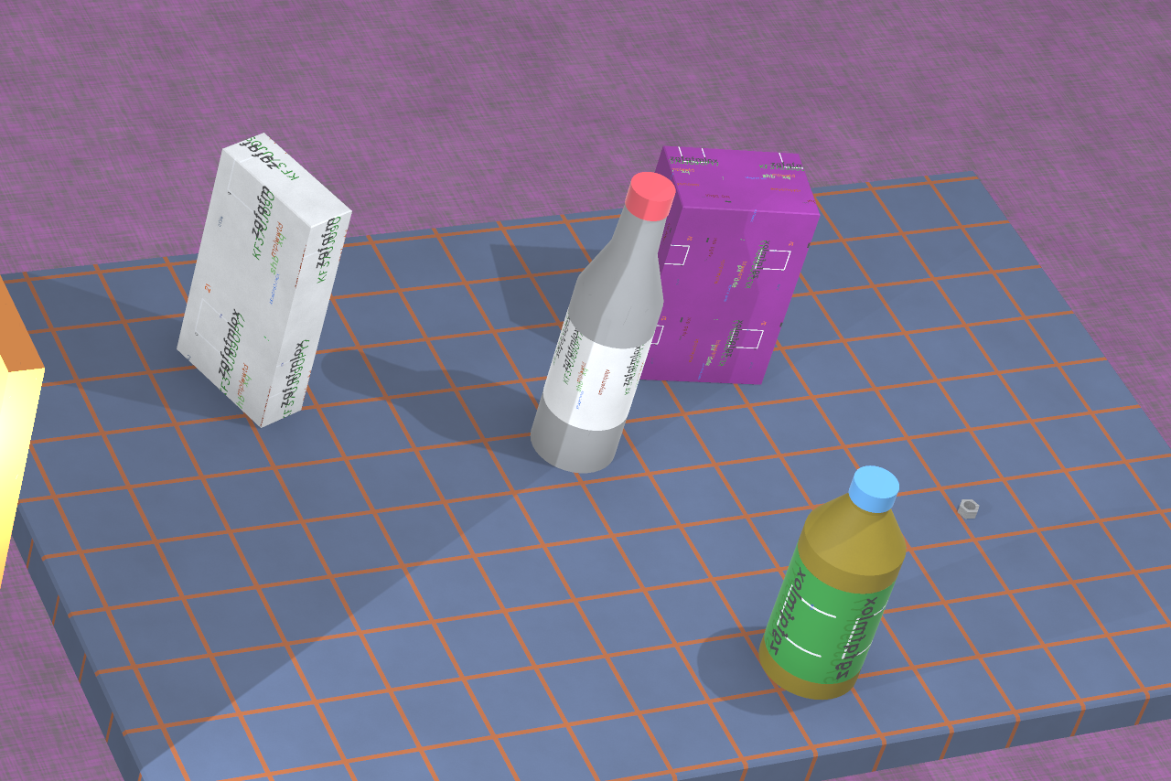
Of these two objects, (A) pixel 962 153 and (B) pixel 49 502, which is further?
(A) pixel 962 153

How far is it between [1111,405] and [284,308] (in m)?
0.654

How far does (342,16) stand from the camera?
432.4 cm

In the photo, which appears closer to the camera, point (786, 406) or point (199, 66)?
point (786, 406)

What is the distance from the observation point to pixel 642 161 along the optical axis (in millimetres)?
4263

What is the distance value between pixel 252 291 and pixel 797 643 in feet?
1.407

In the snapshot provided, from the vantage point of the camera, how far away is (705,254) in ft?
9.770

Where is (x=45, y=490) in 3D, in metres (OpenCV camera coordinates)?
(-0.352, 0.065, 2.827)

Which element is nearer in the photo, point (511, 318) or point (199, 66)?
point (511, 318)

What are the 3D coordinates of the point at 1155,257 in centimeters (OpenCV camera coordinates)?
(57.0, -13.3, 434.2)

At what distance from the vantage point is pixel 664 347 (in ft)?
9.944

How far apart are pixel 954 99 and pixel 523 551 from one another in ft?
5.508

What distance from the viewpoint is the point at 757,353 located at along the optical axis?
10.016ft

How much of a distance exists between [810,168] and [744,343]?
50.89 inches

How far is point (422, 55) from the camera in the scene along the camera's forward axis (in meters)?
4.308

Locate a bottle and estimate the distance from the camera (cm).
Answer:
(835,590), 278.5 cm

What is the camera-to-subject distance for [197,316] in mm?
2928

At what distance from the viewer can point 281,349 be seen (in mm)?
2874
